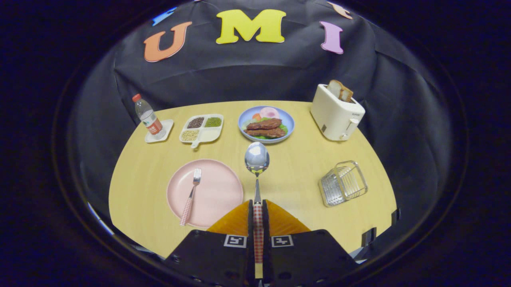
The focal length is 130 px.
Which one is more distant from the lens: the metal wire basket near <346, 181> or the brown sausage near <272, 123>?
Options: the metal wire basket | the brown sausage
the brown sausage
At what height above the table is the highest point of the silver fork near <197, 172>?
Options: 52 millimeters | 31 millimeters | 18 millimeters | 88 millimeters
52 millimeters
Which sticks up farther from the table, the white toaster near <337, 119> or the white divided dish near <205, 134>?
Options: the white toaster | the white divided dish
the white toaster
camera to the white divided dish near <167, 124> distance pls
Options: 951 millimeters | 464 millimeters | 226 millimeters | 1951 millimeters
464 millimeters
